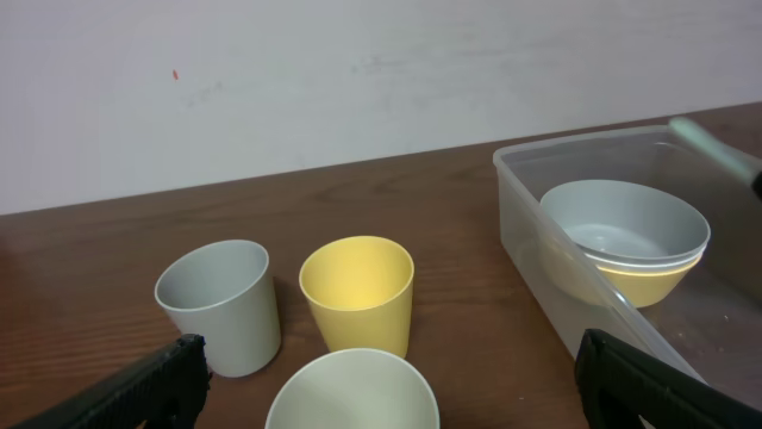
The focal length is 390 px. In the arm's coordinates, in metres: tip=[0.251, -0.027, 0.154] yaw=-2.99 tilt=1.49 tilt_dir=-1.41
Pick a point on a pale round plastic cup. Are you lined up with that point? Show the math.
Pale round plastic cup: at (233, 316)
Where the gripper would land if it went straight down: below the image
Offset right in the image ≈ -0.106 m
Offset up in the image ≈ 0.118 m
Image right, in the arm's axes = (cos(yaw), sin(yaw)) = (cos(-2.99), sin(-2.99)) = (-0.989, -0.151)
Image up, in the arm's axes = (-sin(yaw), cos(yaw)) = (0.151, -0.989)
Move = offset right * image right + offset up * image up = -0.106 * (-0.989, -0.151) + 0.118 * (0.151, -0.989) = (0.123, -0.101) m
Target = tip + move = (0.251, -0.027) + (0.123, -0.101) = (0.374, -0.128) m
Length of the move = sqrt(0.123^2 + (-0.101)^2) = 0.159 m
Lined up (within 0.02 m)? 0.159 >= 0.02, so no
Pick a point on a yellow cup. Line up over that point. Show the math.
Yellow cup: at (355, 275)
Where the gripper would land if it went straight down: below the image
Offset right in the image ≈ -0.031 m
Offset up in the image ≈ 0.169 m
Image right, in the arm's axes = (cos(yaw), sin(yaw)) = (cos(-2.99), sin(-2.99)) = (-0.989, -0.151)
Image up, in the arm's axes = (-sin(yaw), cos(yaw)) = (0.151, -0.989)
Move = offset right * image right + offset up * image up = -0.031 * (-0.989, -0.151) + 0.169 * (0.151, -0.989) = (0.056, -0.162) m
Target = tip + move = (0.251, -0.027) + (0.056, -0.162) = (0.307, -0.189) m
Length of the move = sqrt(0.056^2 + (-0.162)^2) = 0.171 m
Lined up before the move (within 0.02 m)? 0.171 >= 0.02, so no
